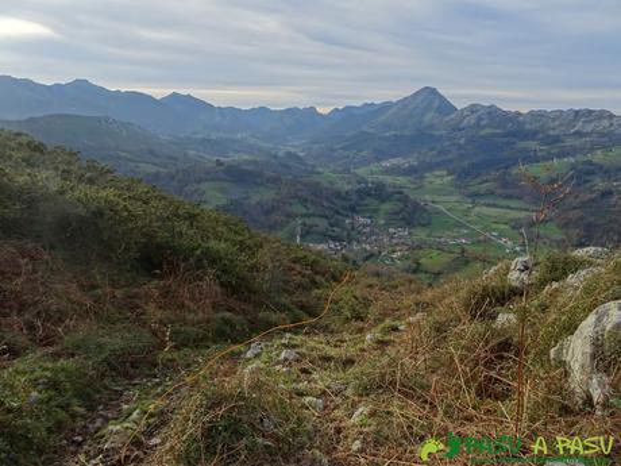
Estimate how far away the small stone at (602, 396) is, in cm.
369.7
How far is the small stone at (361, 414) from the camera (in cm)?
446.5
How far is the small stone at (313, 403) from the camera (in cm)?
498.0
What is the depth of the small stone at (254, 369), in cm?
610.2
